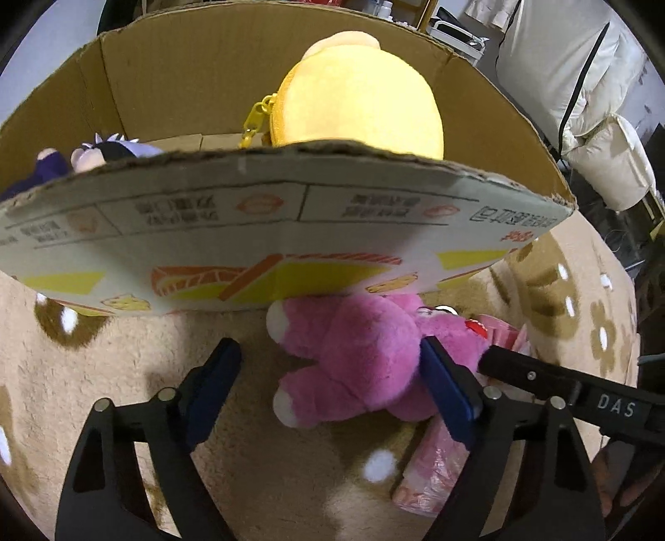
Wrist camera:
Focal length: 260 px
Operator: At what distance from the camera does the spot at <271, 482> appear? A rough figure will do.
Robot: Approximately 96 mm.
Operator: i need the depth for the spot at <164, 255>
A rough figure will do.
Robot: 56 mm from the camera.
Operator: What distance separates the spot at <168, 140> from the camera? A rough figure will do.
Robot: Roughly 153 mm from the viewpoint.
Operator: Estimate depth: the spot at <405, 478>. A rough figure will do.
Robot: Approximately 103 mm.
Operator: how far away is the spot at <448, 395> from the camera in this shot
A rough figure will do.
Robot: Close to 77 mm.
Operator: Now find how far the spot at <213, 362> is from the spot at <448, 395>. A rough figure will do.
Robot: About 89 mm, straight-line.
